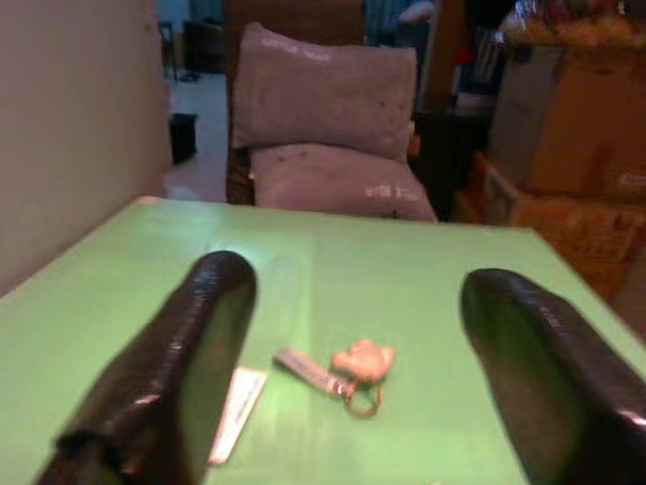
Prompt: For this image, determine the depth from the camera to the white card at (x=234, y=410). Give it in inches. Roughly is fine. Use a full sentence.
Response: The depth at the white card at (x=234, y=410) is 12 in.

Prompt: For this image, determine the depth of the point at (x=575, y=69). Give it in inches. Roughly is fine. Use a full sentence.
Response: The depth at the point at (x=575, y=69) is 36 in.

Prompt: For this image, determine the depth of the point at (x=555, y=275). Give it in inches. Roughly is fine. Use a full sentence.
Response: The depth at the point at (x=555, y=275) is 21 in.

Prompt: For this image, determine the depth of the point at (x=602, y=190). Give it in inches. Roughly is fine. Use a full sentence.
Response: The depth at the point at (x=602, y=190) is 40 in.

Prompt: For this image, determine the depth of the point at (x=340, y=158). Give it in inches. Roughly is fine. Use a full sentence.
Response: The depth at the point at (x=340, y=158) is 36 in.

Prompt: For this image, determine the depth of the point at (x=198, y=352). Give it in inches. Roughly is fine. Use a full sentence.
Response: The depth at the point at (x=198, y=352) is 3 in.

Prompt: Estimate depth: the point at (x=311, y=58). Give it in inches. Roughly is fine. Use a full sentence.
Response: From where the picture was taken, the point at (x=311, y=58) is about 35 in away.

